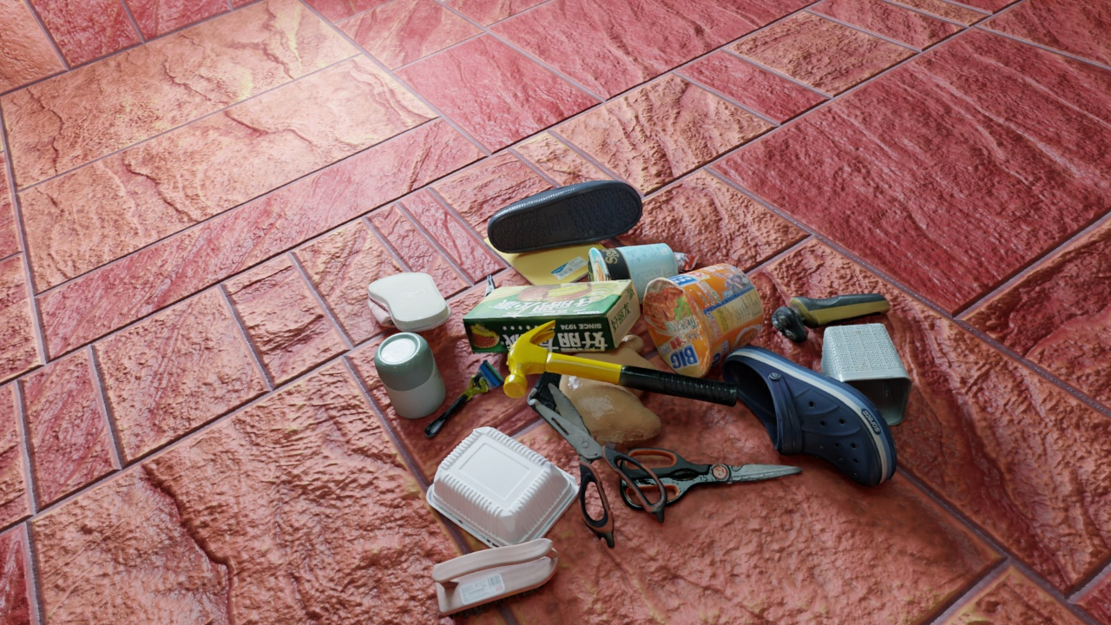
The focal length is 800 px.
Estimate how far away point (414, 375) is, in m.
1.119
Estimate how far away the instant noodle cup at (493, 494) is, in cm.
101.9
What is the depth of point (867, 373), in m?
0.993
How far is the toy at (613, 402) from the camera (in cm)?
110.7
